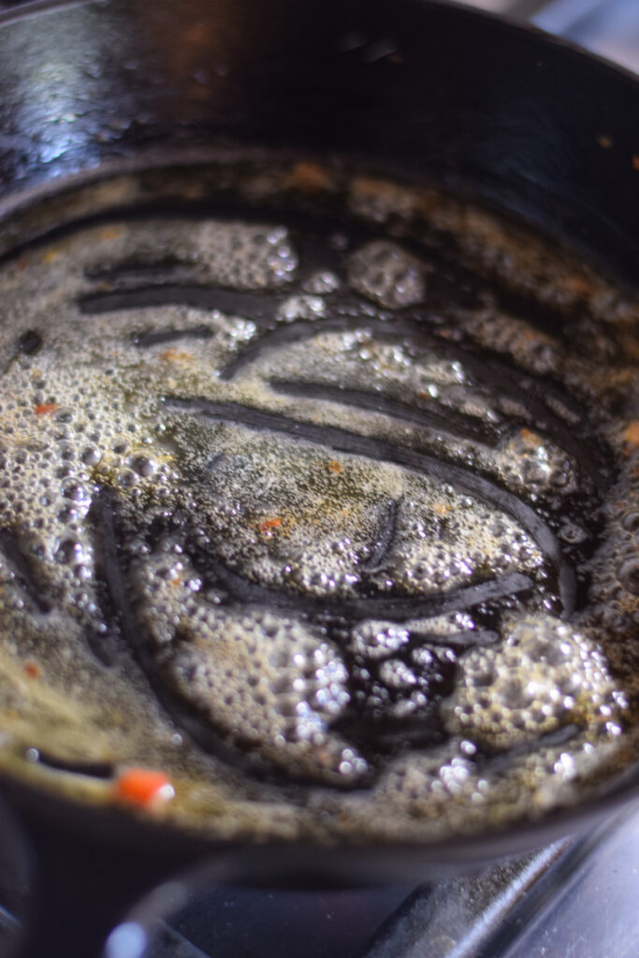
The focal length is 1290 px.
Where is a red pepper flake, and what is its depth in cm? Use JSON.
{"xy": [143, 787], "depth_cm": 25.2}
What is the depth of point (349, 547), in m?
0.308
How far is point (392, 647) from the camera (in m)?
0.288
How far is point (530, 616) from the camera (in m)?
0.296
